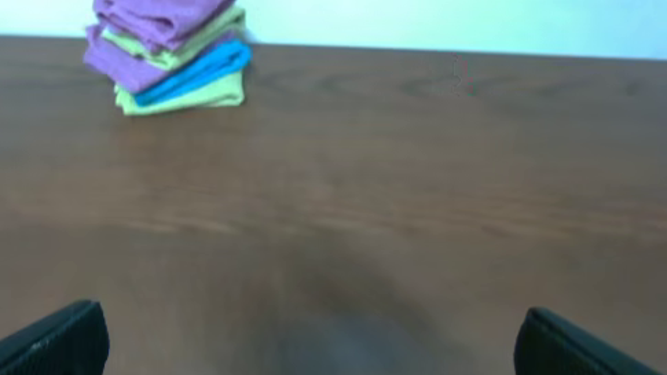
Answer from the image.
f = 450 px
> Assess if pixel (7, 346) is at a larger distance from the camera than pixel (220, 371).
nope
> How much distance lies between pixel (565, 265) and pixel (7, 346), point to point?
That's roughly 47.1 centimetres.
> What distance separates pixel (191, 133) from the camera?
I'd say 52.0 centimetres.
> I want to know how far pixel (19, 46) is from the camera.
Approximately 61.0 centimetres.
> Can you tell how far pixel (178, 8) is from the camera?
47.6 centimetres from the camera.
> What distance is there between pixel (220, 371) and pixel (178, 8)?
37.4 centimetres or so.
